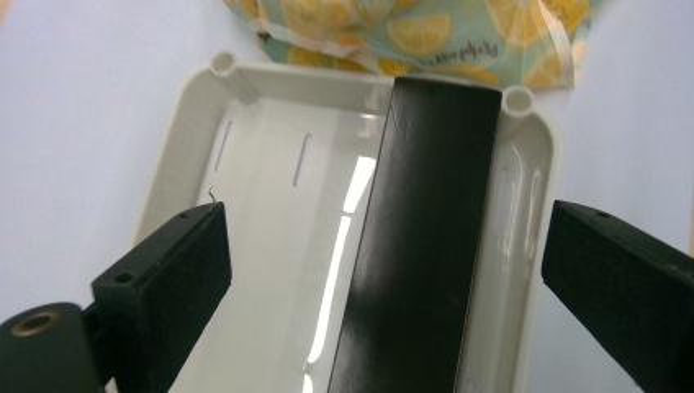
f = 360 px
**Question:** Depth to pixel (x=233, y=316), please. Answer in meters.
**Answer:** 0.234 m

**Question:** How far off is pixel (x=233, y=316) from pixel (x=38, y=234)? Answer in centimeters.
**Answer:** 20.6 cm

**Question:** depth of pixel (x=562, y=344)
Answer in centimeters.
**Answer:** 17.6 cm

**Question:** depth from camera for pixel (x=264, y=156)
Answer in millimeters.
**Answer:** 246 mm

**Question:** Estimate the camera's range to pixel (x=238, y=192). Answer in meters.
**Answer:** 0.249 m

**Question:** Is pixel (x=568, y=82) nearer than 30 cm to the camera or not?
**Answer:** yes

